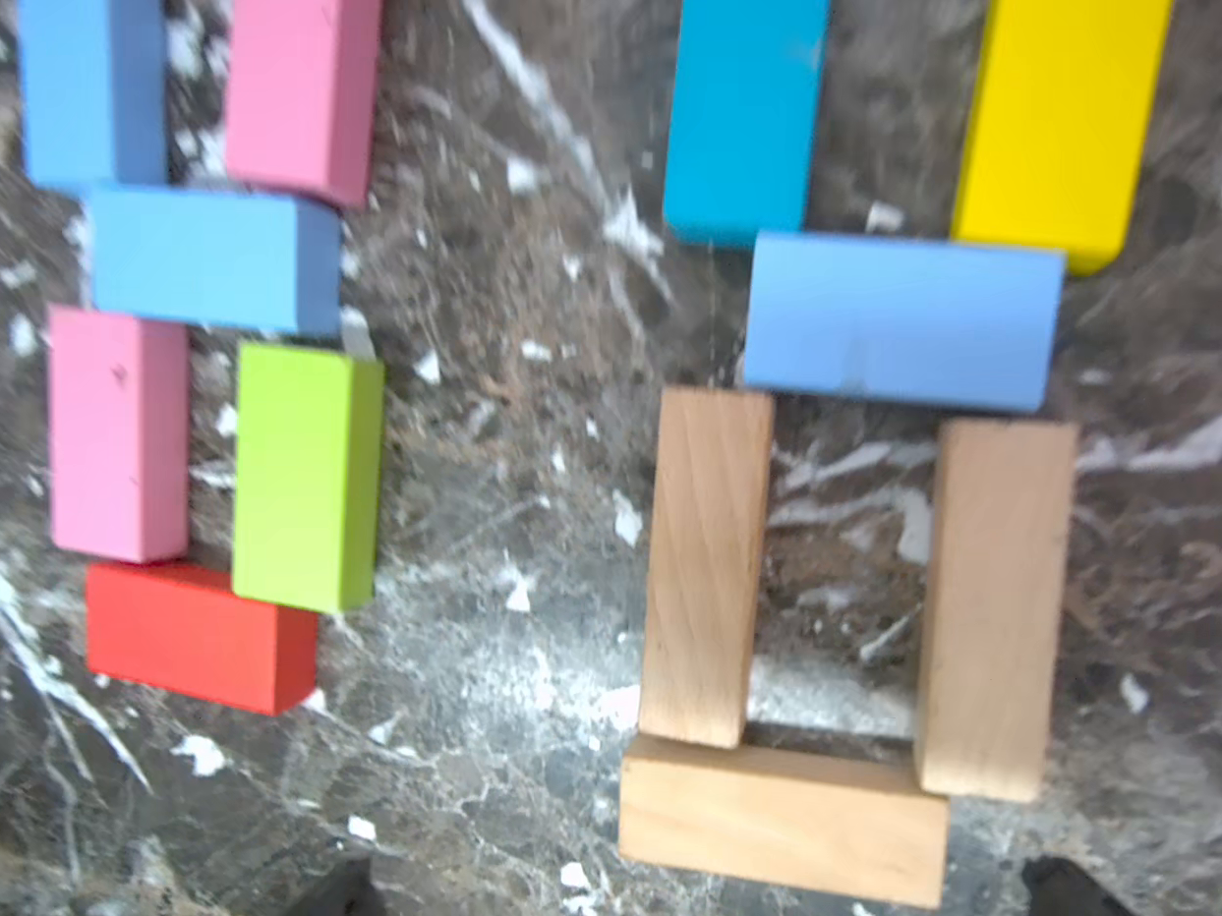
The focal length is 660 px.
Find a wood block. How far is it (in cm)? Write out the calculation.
Location: (1005, 465)
Opposite edges: (975, 795), (1010, 422)
Apparent size = √((1010 − 975)² + (795 − 422)²) = 375 px
True size ≈ 7.4 cm
Depth = focal length × true size ÷ apparent size = 660 × 7.4 ÷ 375 = 13.0 cm
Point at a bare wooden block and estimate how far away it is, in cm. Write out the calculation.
Location: (755, 813)
Opposite edges: (620, 792), (945, 840)
Apparent size = √((945 − 620)² + (840 − 792)²) = 329 px
True size ≈ 7.3 cm
Depth = focal length × true size ÷ apparent size = 660 × 7.3 ÷ 329 = 14.6 cm
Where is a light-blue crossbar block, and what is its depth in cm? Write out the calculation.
Location: (874, 317)
Opposite edges: (749, 306), (1053, 333)
Apparent size = √((1053 − 749)² + (333 − 306)²) = 305 px
True size ≈ 6.1 cm
Depth = focal length × true size ÷ apparent size = 660 × 6.1 ÷ 305 = 13.2 cm
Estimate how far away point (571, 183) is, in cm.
15.9
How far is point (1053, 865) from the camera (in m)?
0.091
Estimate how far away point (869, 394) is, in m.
0.139
